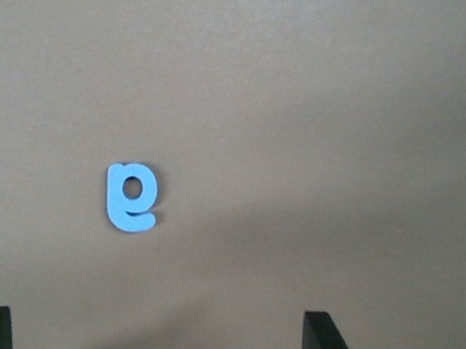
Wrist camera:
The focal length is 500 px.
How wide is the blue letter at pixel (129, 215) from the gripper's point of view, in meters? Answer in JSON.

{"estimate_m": 0.024}

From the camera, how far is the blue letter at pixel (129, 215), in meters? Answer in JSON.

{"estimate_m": 0.237}

